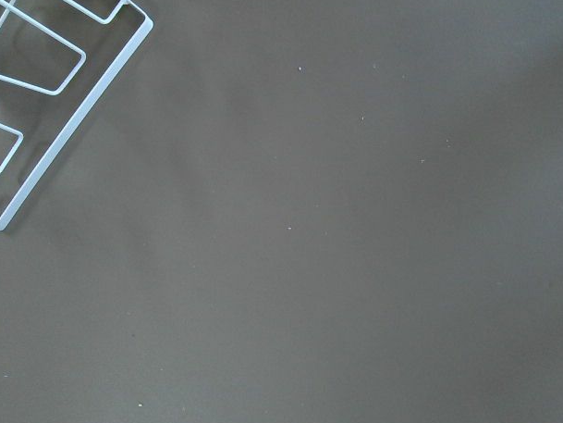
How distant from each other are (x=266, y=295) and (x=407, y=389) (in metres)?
0.141

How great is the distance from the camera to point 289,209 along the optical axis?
0.359m

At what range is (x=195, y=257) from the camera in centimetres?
36.4

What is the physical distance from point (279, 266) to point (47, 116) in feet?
0.774

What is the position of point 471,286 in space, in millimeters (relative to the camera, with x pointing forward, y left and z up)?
(354, -156, -61)

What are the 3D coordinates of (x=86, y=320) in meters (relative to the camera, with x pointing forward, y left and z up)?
(0.371, 0.170, -0.095)

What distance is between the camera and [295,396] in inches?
14.34

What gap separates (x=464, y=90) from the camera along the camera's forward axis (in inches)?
13.72

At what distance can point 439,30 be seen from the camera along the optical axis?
1.141 feet

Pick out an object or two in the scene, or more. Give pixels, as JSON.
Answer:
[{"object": "wire rack", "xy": [76, 126]}]

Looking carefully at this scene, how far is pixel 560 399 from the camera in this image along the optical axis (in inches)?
13.90

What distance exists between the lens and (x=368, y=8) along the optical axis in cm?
35.0

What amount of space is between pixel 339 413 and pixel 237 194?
204 millimetres

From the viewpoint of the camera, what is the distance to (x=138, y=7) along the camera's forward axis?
351 millimetres

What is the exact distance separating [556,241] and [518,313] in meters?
0.066
